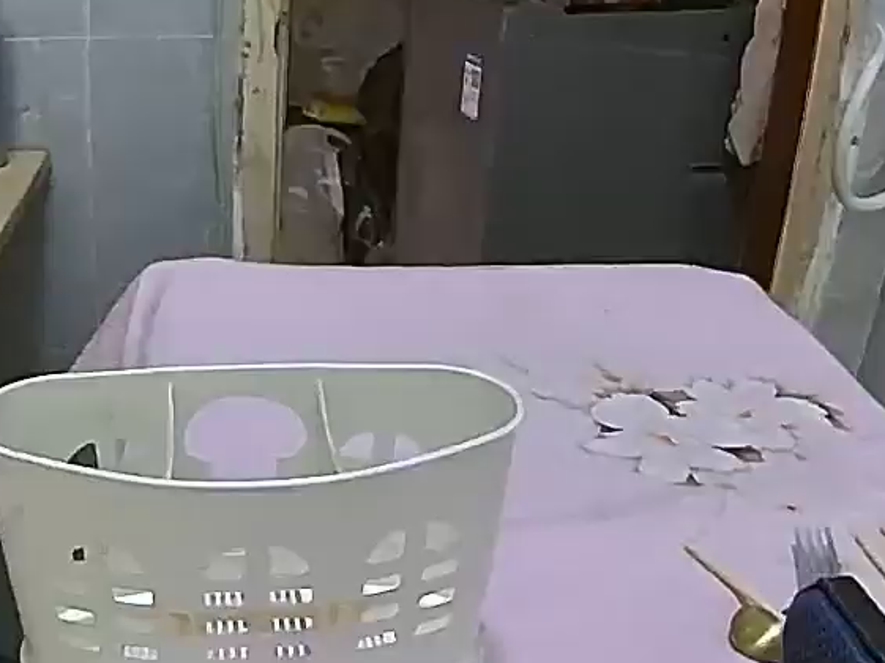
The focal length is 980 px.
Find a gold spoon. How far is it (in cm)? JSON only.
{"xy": [758, 629], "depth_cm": 39.9}
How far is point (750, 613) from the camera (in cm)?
40.8
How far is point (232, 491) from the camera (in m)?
0.294
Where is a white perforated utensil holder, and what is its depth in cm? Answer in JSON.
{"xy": [302, 578], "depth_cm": 31.5}
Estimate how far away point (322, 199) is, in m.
1.964
